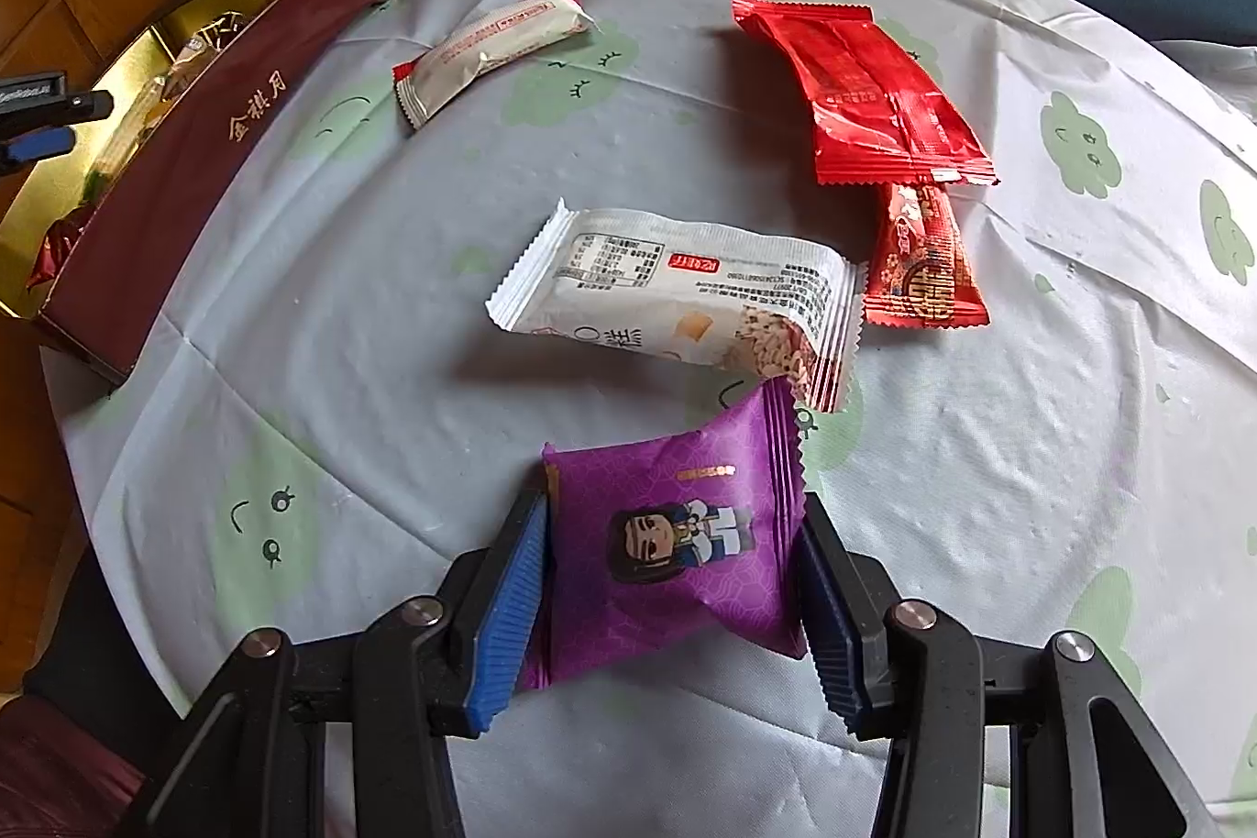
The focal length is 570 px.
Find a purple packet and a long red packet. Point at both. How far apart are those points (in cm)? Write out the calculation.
Purple packet: pixel (672, 533), depth ≈ 9.9 cm
Long red packet: pixel (922, 284), depth ≈ 14.1 cm
Difference across the image ≈ 8.6 cm
Depth difference = 14.1 − 9.9 = 4.2 cm
Straight-line distance = √(difference across the image² + depth difference²) = √(8.6² + 4.2²) = 9.6 cm
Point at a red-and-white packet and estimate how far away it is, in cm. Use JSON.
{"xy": [530, 24], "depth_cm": 19.5}
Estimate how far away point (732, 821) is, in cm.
9.3
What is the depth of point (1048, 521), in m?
0.120
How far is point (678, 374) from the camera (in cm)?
14.1
